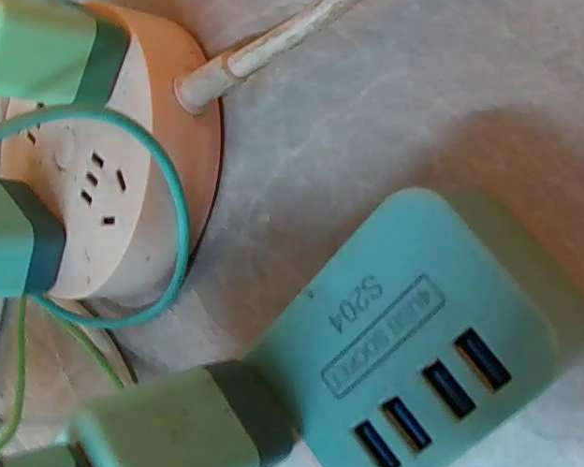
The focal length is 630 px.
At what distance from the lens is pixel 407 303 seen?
12.1 centimetres

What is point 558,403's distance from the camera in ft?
0.43

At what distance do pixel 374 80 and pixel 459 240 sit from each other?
6.1 cm

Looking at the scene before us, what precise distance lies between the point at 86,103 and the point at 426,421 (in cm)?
12.7

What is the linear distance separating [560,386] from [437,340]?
0.04 meters

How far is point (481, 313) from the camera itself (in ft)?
0.37

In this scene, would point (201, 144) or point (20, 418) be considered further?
point (20, 418)

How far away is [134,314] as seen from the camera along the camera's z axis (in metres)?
0.21

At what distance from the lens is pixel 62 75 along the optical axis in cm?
16.3

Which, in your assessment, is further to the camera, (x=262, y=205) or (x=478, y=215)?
(x=262, y=205)

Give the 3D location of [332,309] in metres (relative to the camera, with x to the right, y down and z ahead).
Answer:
(0.008, 0.016, 0.131)

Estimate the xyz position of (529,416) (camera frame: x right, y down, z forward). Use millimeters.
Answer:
(54, 44, 135)

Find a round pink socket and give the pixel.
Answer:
(170, 162)

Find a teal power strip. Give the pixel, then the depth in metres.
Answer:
(422, 313), 0.119 metres

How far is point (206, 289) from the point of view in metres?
0.20

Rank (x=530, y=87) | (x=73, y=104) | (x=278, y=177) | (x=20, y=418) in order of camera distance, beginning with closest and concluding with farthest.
(x=530, y=87) → (x=73, y=104) → (x=278, y=177) → (x=20, y=418)

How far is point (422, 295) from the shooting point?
0.390 feet

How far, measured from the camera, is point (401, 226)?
0.12 m

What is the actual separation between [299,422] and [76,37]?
116mm
